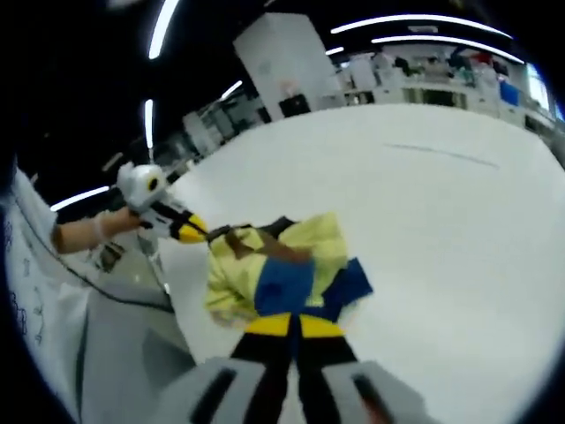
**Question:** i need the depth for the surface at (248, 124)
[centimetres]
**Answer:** Approximately 495.3 centimetres

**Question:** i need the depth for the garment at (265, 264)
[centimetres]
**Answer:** Approximately 16.6 centimetres

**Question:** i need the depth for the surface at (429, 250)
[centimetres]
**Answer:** Approximately 17.0 centimetres

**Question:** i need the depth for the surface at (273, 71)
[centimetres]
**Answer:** Approximately 205.6 centimetres

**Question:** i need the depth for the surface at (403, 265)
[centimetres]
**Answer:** Approximately 17.5 centimetres

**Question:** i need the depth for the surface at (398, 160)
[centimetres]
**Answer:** Approximately 32.1 centimetres

